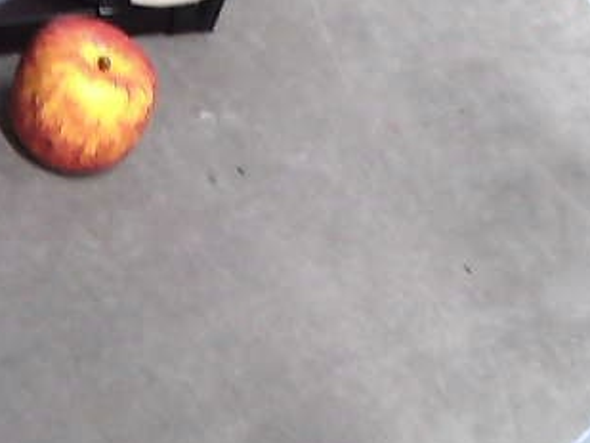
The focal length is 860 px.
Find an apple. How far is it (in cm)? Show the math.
Position in the image: (86, 79)
Edge pixels: (58, 168), (106, 23)
Size in the image = √((106 - 58)² + (168 - 23)²) = 153 px
Real size ≈ 7.8 cm
Distance = focal length · real size / size in the image = 860 · 7.8 / 153 = 43.8 cm
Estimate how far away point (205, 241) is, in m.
0.481
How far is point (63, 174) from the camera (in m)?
0.464
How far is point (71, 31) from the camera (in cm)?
43.5
